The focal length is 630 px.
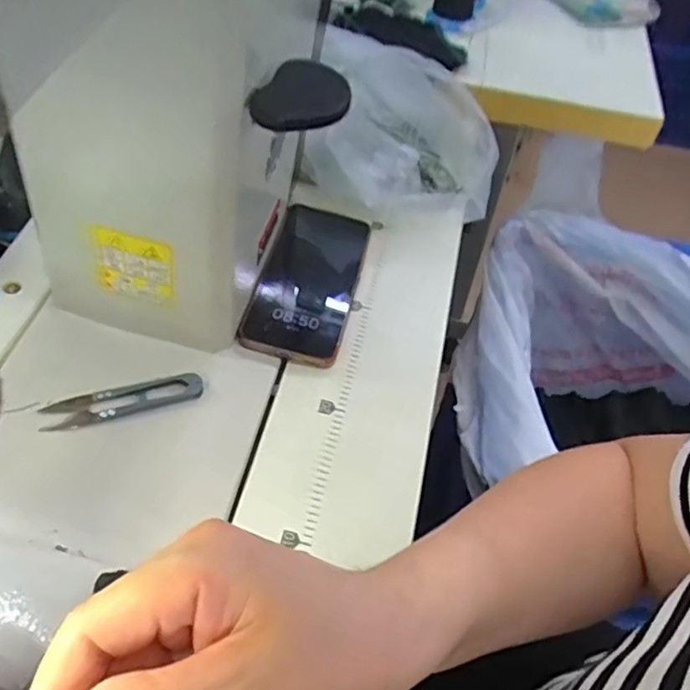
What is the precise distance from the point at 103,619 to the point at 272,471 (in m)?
0.231

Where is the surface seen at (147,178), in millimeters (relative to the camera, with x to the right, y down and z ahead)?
(-106, -90, 339)

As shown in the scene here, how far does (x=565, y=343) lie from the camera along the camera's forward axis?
957 mm

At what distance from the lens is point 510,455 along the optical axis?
61.5 centimetres

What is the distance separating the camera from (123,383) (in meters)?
0.447

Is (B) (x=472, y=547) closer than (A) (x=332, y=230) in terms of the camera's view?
Yes

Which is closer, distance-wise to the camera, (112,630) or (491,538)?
(112,630)

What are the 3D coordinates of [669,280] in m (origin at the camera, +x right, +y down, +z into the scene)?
(0.434, -0.086, 0.841)

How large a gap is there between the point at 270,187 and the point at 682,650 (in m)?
0.429

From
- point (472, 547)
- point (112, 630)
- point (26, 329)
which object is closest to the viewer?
point (112, 630)

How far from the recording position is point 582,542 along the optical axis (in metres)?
0.301

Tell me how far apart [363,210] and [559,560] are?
0.346 m

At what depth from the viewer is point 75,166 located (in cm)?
34.4

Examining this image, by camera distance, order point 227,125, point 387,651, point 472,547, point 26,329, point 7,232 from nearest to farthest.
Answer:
point 387,651, point 472,547, point 227,125, point 26,329, point 7,232

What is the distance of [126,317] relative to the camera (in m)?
0.446

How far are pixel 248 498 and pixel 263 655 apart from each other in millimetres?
217

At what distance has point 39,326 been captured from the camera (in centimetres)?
44.5

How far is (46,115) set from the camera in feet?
1.064

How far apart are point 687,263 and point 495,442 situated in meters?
0.418

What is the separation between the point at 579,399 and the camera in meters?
0.944

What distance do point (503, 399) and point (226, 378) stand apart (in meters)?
0.313

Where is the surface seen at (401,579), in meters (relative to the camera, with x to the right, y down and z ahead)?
(0.021, 0.086, 0.230)

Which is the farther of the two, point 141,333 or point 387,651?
point 141,333
